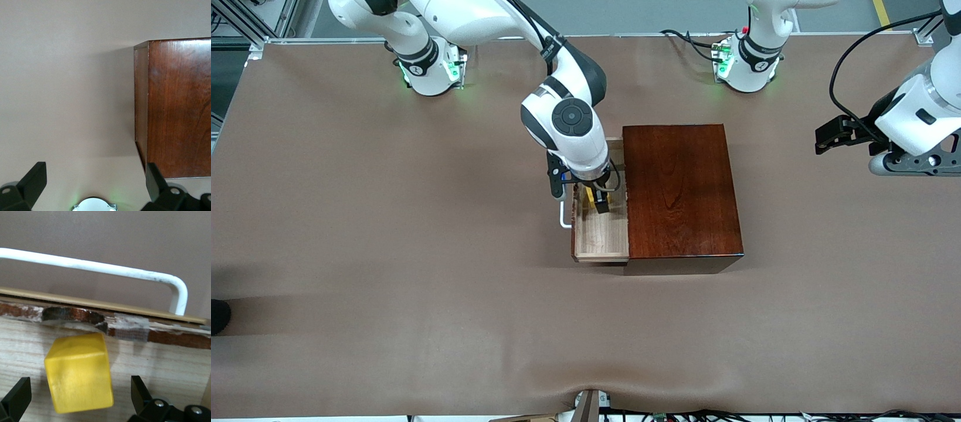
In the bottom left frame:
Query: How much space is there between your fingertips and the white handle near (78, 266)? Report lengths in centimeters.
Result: approx 10.4 cm
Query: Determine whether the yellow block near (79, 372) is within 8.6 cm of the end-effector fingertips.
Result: Yes
